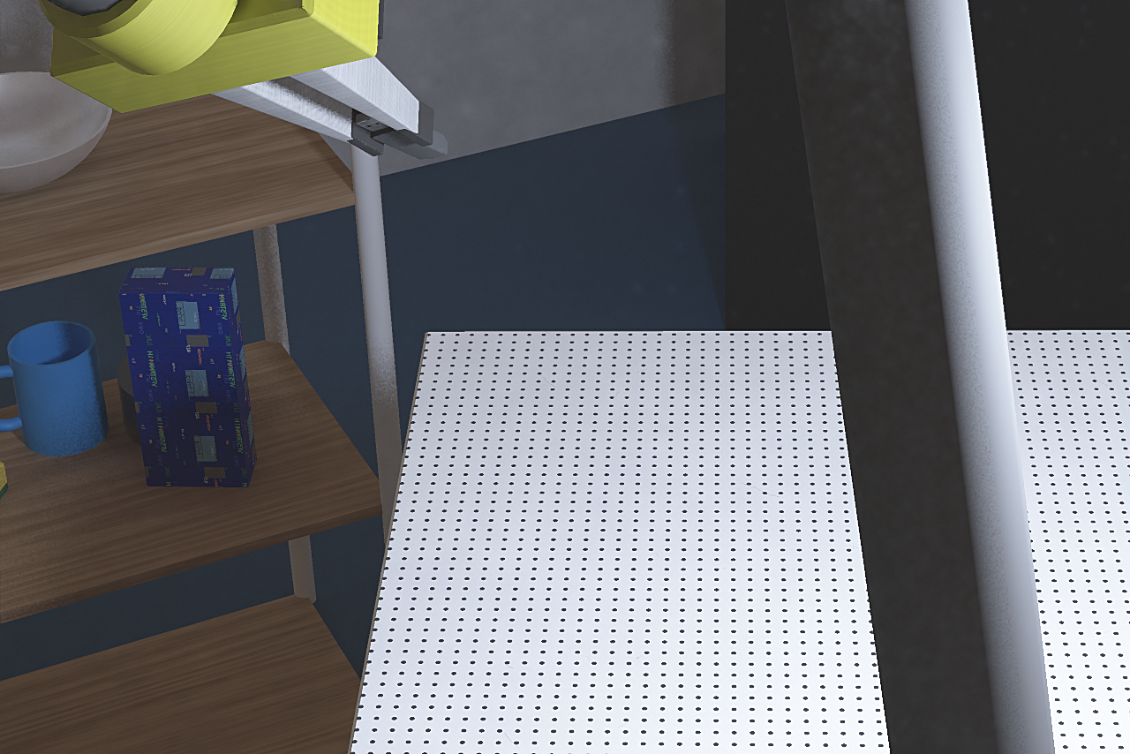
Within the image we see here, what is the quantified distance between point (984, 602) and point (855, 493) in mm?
56

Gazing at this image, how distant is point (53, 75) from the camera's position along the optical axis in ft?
3.569

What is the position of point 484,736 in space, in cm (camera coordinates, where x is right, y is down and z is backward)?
(-3.9, 17.3, -124.8)

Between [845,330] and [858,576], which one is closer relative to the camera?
[845,330]

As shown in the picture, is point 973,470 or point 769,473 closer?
point 973,470

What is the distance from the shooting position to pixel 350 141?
46.82 inches

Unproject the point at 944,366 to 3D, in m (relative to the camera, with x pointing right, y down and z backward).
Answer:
(0.121, -0.003, -0.829)

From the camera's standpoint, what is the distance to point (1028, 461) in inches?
56.22

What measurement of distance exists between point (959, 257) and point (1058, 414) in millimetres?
667

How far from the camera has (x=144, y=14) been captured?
3.304 ft

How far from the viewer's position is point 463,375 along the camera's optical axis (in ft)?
4.995

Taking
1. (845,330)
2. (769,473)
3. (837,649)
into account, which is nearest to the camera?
(845,330)

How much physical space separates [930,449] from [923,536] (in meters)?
0.031

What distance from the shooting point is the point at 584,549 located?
1373mm

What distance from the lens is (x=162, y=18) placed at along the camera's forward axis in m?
1.014

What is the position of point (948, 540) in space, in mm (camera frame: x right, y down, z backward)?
(126, 54, -848)

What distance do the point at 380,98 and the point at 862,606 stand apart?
379 millimetres

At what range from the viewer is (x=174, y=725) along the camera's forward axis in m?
2.255

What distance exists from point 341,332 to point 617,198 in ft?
1.374

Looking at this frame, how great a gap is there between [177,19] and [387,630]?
1.342ft

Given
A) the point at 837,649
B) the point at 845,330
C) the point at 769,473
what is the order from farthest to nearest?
the point at 769,473
the point at 837,649
the point at 845,330

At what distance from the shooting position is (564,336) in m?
1.555

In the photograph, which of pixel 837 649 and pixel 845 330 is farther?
pixel 837 649
